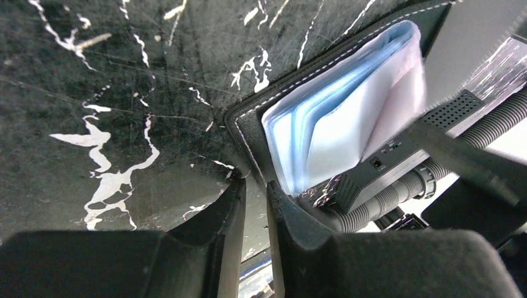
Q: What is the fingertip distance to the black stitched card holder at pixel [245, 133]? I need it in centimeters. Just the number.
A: 4.6
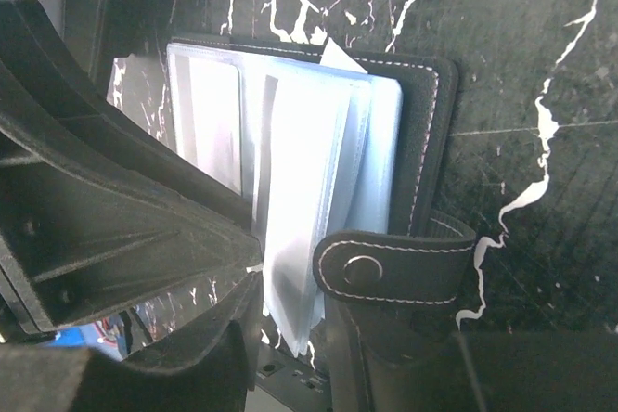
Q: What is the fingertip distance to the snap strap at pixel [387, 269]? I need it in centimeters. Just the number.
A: 5.2
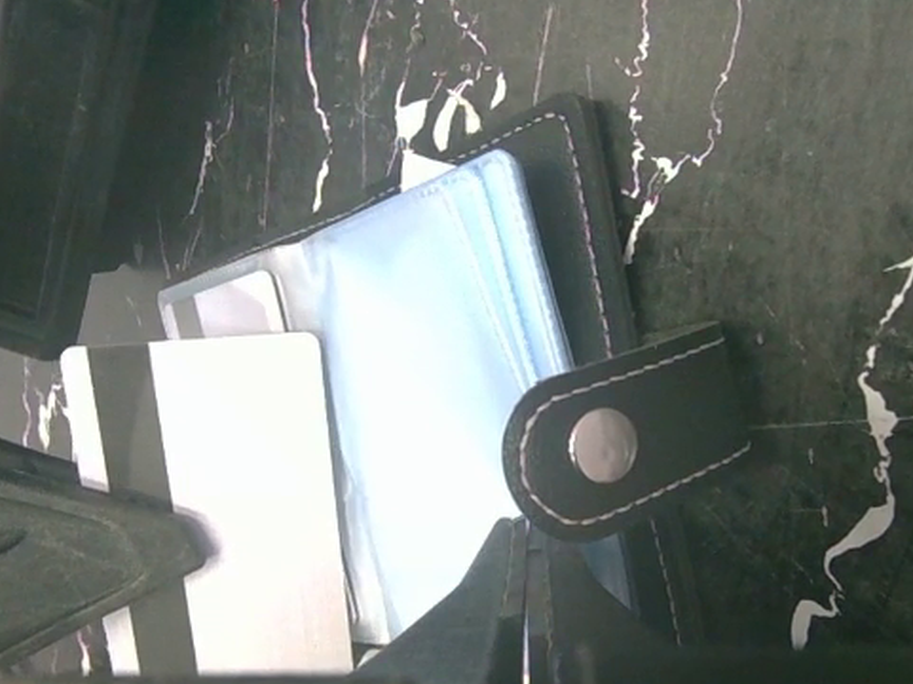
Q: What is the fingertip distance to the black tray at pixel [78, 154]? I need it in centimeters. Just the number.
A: 16.2
